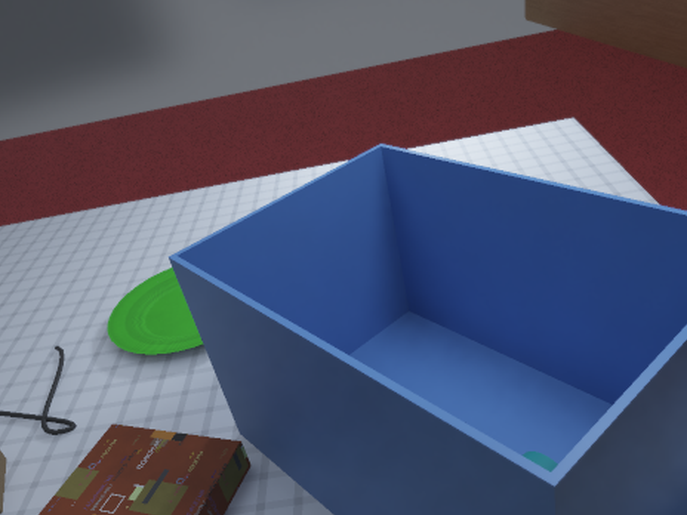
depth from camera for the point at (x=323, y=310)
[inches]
27.0 inches

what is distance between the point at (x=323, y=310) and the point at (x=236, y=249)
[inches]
5.5 inches

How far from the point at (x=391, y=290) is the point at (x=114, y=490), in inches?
14.3 inches

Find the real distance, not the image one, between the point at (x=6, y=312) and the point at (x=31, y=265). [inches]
5.8 inches

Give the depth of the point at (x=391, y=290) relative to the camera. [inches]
29.6 inches

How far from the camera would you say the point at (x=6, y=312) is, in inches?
38.8 inches

